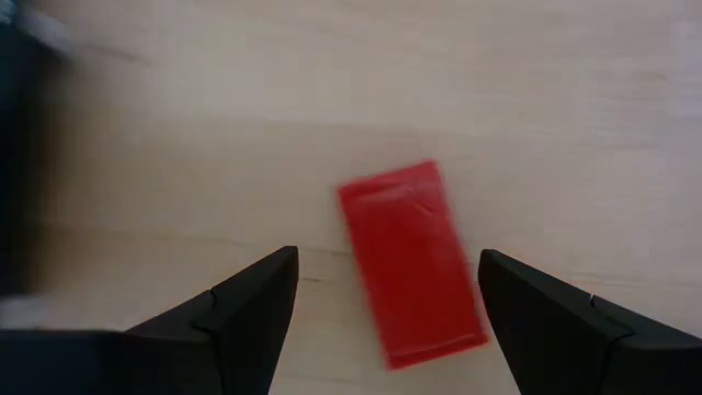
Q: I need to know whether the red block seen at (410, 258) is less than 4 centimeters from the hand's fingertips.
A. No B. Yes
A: B
